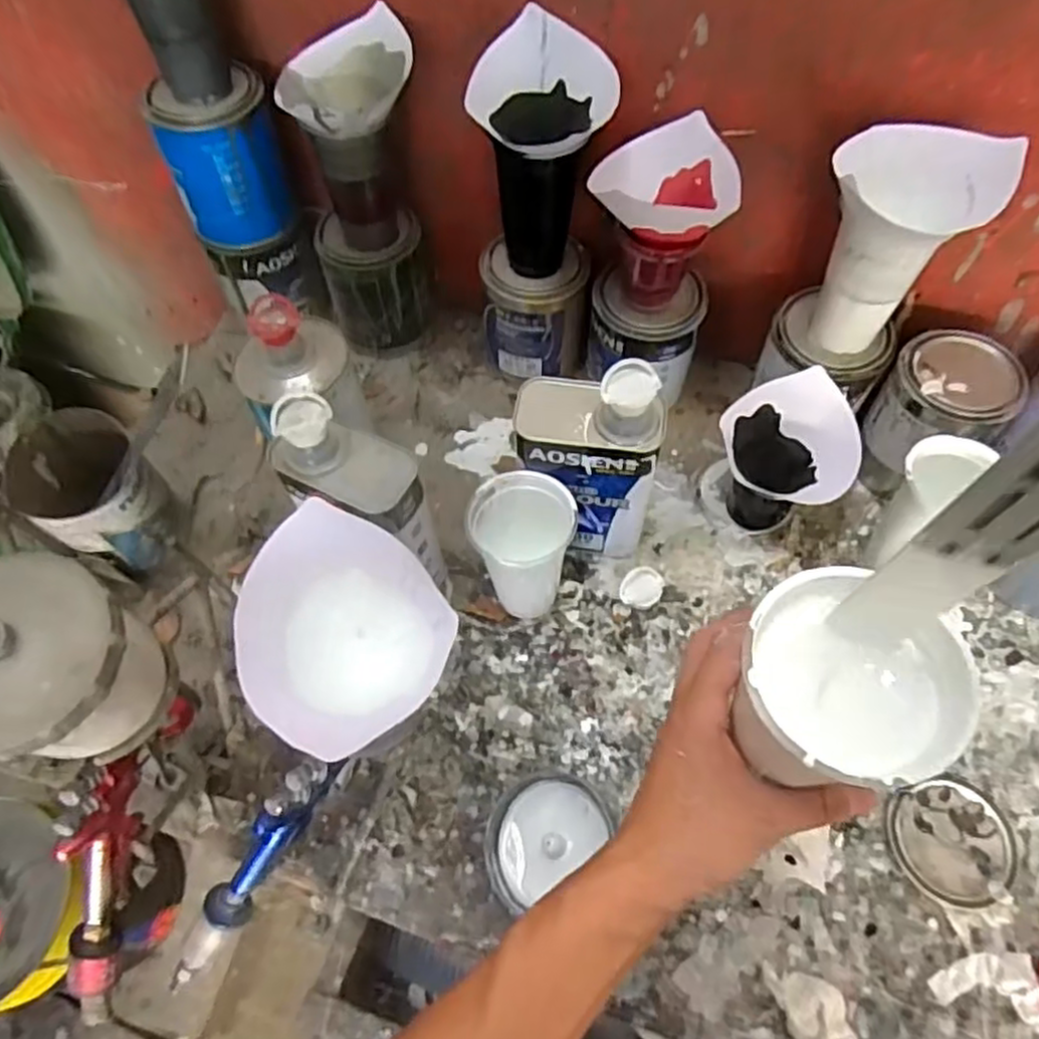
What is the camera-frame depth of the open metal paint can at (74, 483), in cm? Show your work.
Opposite edges: (17, 438), (169, 539)
Physical span across the line of sight: about 16.2 cm
Span in pixels = sqrt((169 - 17)^2 + (539 - 438)^2) = 182 px
Focal length: about 740 px
Depth = focal length * physical span / span in pixels = 740 * 16.2 / 182 = 65.9 cm
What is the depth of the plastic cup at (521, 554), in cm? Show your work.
Opposite edges: (522, 470), (523, 620)
Physical span across the line of sight: about 13.1 cm
Span in pixels = sqrt((523 - 522)^2 + (620 - 470)^2) = 150 px
Depth = focal length * physical span / span in pixels = 740 * 13.1 / 150 = 64.6 cm
